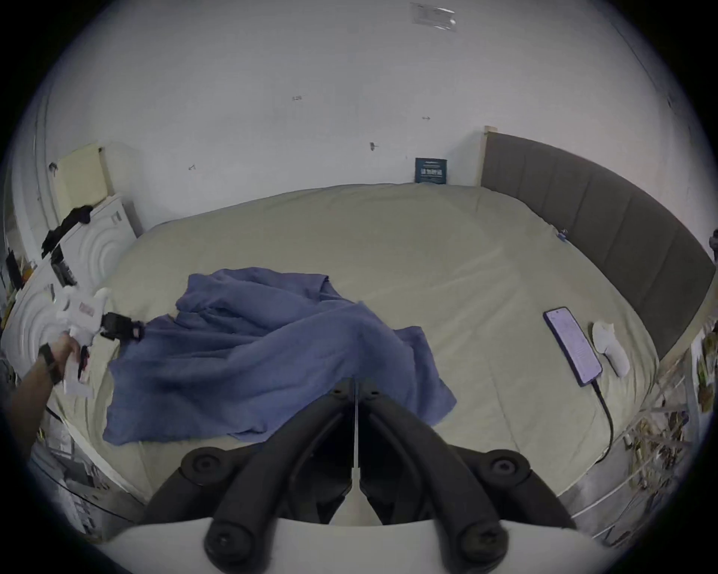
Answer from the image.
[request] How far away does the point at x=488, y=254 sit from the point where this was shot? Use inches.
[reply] 17.0 in.
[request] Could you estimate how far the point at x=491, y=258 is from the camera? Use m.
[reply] 0.421 m.
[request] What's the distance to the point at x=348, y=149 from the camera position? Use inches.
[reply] 34.7 in.
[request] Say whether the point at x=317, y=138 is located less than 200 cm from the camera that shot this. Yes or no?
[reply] Yes.
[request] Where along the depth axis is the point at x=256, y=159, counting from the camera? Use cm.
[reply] 85.3 cm.
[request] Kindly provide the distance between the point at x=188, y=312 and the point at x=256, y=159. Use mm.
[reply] 877 mm.
